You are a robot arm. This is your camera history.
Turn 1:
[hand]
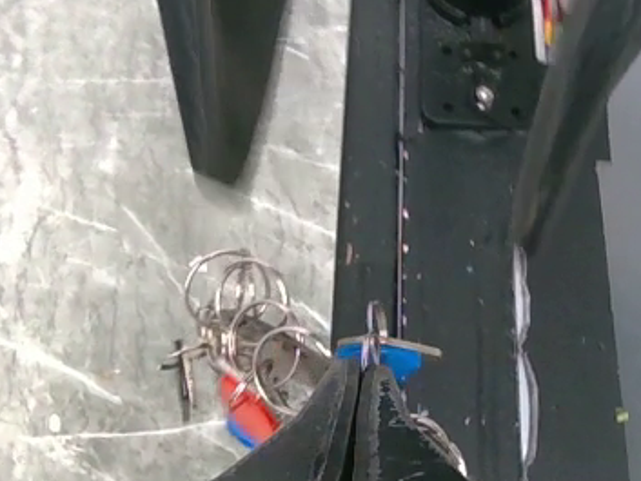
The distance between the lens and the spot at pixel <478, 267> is 38.4 cm.
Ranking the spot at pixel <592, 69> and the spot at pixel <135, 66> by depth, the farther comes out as the spot at pixel <135, 66>.
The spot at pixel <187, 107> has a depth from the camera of 10.7 cm.
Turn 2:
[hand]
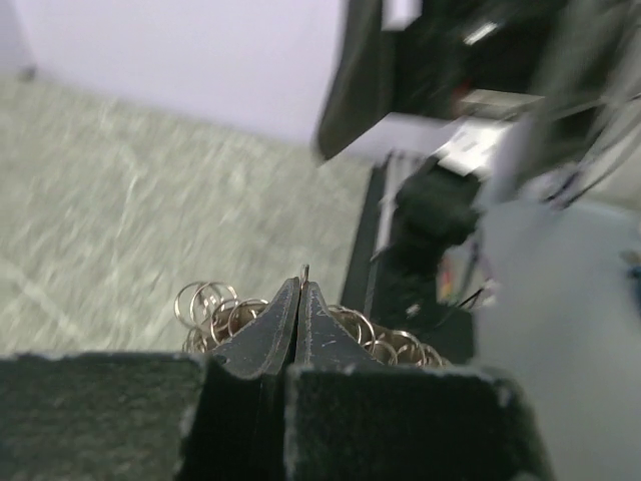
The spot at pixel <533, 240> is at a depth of 59.0 cm.
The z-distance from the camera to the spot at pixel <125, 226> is 48.6 cm.
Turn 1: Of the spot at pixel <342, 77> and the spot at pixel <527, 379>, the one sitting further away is the spot at pixel <342, 77>.
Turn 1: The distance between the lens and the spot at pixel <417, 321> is 37.5 cm.
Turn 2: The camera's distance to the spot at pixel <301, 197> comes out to 58.4 cm.
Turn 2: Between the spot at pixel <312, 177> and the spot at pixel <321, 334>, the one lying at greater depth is the spot at pixel <312, 177>.
